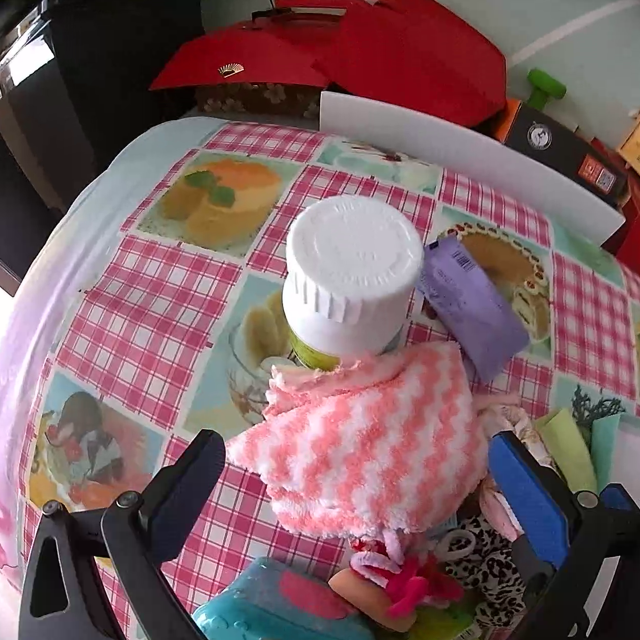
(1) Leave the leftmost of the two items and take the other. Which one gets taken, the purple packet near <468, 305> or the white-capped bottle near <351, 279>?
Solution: the purple packet
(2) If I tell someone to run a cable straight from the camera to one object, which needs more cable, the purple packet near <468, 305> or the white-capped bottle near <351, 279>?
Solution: the purple packet
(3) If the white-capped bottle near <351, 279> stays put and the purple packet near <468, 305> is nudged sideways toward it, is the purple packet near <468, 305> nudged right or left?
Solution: left
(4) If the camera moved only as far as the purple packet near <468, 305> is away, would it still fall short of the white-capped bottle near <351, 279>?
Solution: no
